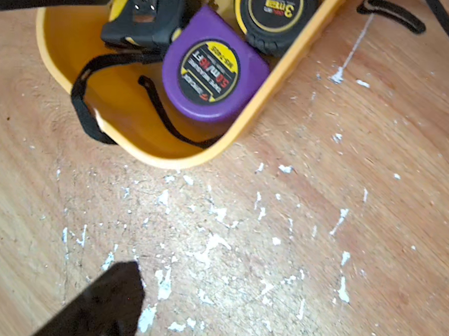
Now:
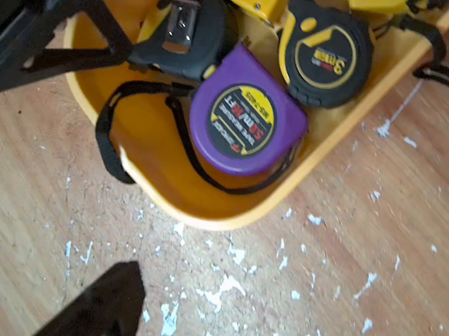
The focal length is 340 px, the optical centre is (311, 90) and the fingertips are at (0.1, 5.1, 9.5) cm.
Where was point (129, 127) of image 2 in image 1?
[103, 96]
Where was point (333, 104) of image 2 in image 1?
[287, 44]
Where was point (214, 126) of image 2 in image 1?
[185, 78]
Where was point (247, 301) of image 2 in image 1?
[233, 254]
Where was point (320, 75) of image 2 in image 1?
[273, 20]
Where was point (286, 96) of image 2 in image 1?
[247, 45]
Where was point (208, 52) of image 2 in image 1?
[172, 17]
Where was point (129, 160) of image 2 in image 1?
[104, 120]
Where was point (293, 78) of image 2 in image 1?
[250, 27]
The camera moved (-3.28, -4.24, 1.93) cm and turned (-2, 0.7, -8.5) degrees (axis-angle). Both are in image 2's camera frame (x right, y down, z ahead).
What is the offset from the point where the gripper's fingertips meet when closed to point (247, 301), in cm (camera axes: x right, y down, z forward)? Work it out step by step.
Match in image 1: (233, 254)
Lens distortion: small
Corrected for the turn = (233, 254) rotated by (2, -0.7, 8.5) degrees = (208, 227)
Disparity in y = 227 − 301 = -74 px
Pixels from centre = 227 − 90 = 137 px
Depth = (focal length × move down − pixels from centre × move ahead) ÷ disparity = (340 × (-4.24) − 137 × 1.93) ÷ (-74) = (-1441.6 − 264.41) ÷ (-74) = -1706.01 ÷ (-74) = 23.1 cm
Right of the camera ≈ -4.4 cm
Down from the camera ≈ 13.4 cm
From the fingertips = (right, down, depth) − fingertips = (-4.4, 13.4, 23.1) − (0.1, 5.1, 9.5) = (-4.5, 8.3, 13.6) cm
Would closing now pinch that exact spot? no
